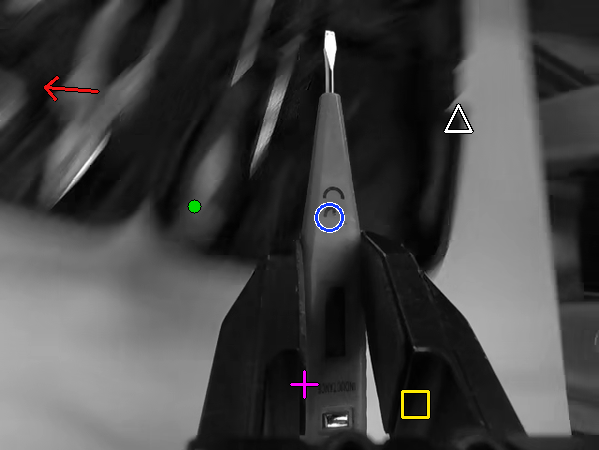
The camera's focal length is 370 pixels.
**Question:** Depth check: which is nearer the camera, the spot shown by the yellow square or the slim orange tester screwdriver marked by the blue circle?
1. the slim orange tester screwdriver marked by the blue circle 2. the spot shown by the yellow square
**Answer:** 2

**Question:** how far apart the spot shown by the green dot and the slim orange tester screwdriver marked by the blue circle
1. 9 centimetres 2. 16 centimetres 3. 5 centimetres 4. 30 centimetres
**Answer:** 1

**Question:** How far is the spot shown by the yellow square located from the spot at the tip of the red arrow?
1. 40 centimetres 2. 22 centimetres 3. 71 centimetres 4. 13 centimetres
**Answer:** 2

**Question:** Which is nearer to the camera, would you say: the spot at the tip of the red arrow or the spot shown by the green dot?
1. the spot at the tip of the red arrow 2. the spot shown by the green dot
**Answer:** 2

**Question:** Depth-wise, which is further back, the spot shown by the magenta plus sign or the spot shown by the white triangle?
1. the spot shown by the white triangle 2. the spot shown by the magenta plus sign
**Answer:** 1

